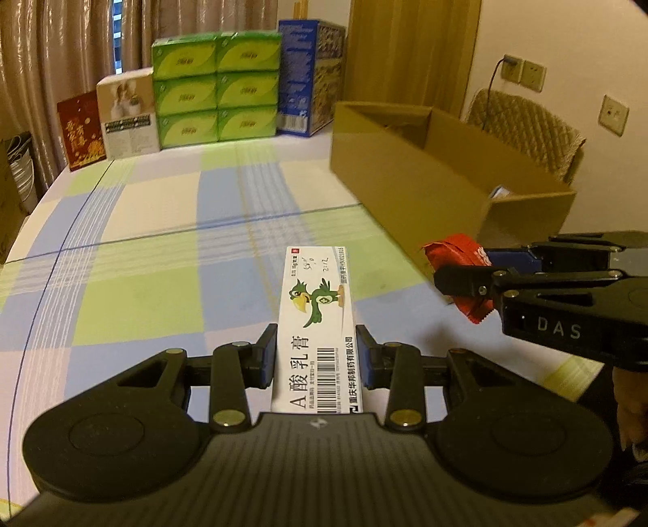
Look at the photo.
Tell me which of the checked tablecloth located at (154, 260) and the padded chair located at (527, 130) sits nearer to the lens.
Answer: checked tablecloth
Tell me which of the point at (316, 309) and the white box located at (128, 116) sits nearer to the lens.
Answer: point at (316, 309)
Tell me which of the red packet located at (81, 130) and the green parrot located at (318, 320) sits nearer to the lens.
Answer: green parrot
Tell me which of the point at (446, 196) and the blue carton located at (310, 77) sits nearer to the lens.
Answer: point at (446, 196)
Tell me which of the point at (124, 165) and the point at (163, 227) sits nearer to the lens.
Answer: point at (163, 227)
Tell me which of the point at (441, 274) and the point at (343, 54) sits nearer to the lens.
Answer: point at (441, 274)
